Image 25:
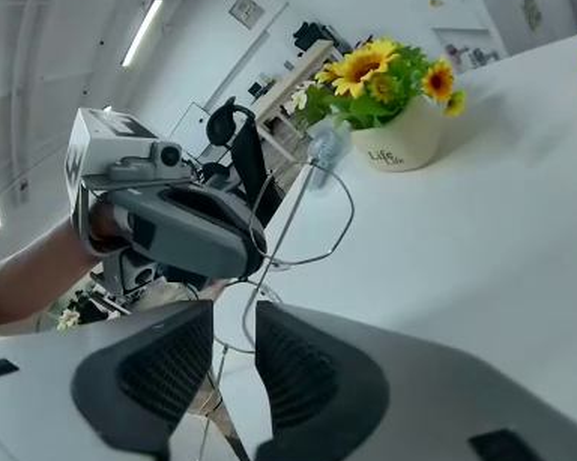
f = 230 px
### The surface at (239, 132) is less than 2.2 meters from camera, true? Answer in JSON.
{"result": true}

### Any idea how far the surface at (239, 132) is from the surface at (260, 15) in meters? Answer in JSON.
{"result_m": 4.08}

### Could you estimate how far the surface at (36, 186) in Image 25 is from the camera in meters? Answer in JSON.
{"result_m": 2.73}

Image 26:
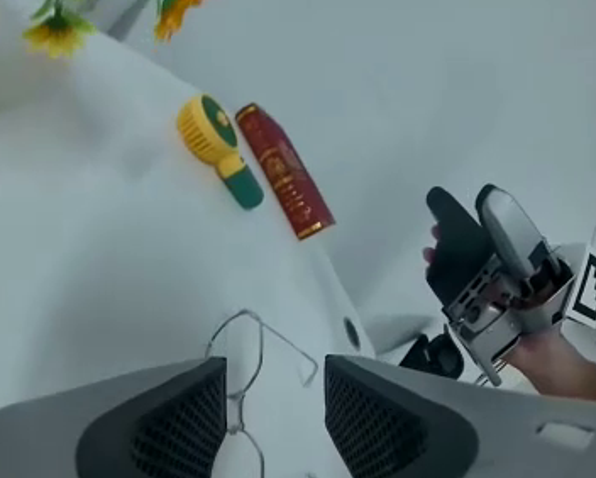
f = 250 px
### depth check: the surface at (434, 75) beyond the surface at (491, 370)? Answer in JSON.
{"result": true}

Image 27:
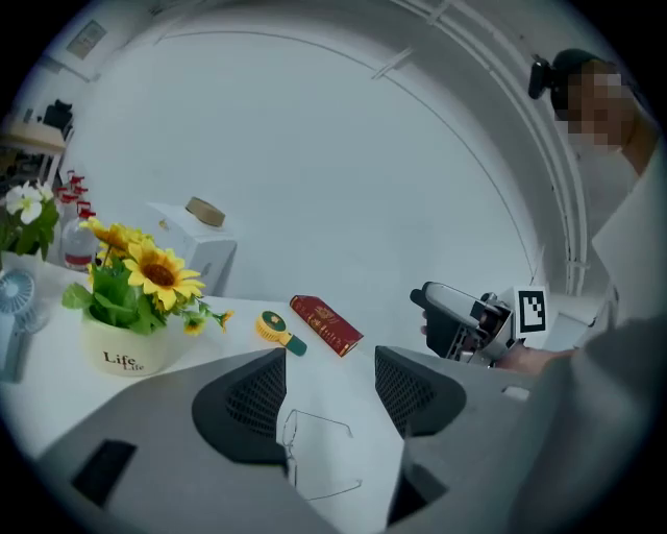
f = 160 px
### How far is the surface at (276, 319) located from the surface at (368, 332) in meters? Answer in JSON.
{"result_m": 0.62}

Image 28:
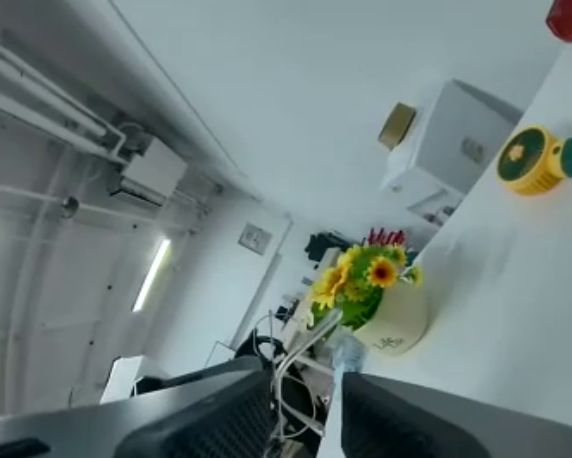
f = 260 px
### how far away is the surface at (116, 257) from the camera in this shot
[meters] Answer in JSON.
{"result_m": 3.37}

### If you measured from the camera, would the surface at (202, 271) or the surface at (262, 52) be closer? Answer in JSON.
{"result": "surface at (262, 52)"}

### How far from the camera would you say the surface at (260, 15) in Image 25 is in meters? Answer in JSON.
{"result_m": 3.11}

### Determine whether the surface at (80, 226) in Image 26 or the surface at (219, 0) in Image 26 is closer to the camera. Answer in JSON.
{"result": "surface at (80, 226) in Image 26"}

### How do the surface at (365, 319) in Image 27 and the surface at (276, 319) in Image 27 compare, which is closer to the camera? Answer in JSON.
{"result": "surface at (276, 319) in Image 27"}

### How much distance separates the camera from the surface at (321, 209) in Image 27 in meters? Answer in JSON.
{"result_m": 0.71}

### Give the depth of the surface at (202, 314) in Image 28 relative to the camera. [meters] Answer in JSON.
{"result_m": 4.73}

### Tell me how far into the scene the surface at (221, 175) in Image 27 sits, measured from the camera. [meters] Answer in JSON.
{"result_m": 0.61}

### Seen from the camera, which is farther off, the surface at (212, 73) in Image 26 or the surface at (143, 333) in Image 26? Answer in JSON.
{"result": "surface at (212, 73) in Image 26"}

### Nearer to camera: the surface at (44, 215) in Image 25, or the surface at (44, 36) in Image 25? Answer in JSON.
{"result": "surface at (44, 36) in Image 25"}

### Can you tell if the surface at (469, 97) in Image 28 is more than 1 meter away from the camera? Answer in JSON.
{"result": false}

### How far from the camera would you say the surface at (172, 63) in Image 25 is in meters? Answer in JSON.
{"result_m": 3.58}

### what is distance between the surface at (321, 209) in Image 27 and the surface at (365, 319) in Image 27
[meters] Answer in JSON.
{"result_m": 0.61}

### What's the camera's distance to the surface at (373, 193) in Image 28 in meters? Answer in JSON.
{"result_m": 1.81}

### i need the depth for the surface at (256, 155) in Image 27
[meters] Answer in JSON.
{"result_m": 0.62}

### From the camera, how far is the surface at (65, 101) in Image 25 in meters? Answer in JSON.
{"result_m": 2.36}

